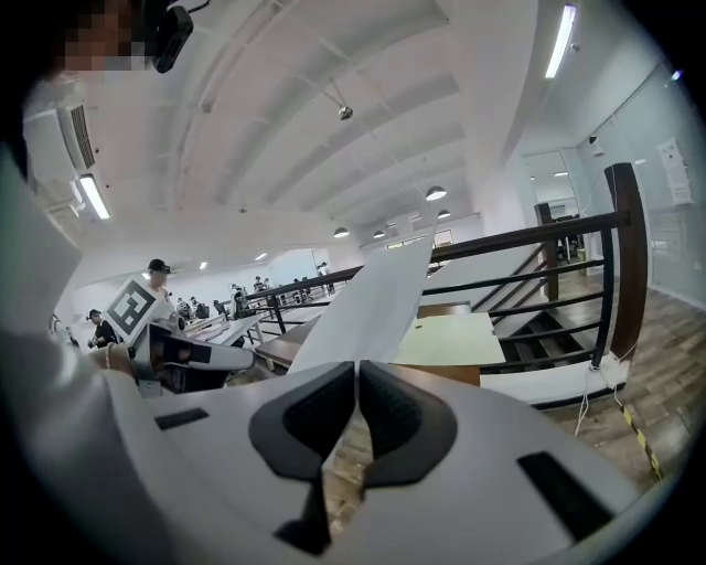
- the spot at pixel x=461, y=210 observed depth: 4.880 m
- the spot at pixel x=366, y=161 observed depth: 3.472 m
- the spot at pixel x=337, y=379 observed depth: 0.085 m
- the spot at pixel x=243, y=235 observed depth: 4.233 m
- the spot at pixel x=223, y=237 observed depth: 3.908 m
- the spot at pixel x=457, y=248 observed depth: 0.765 m
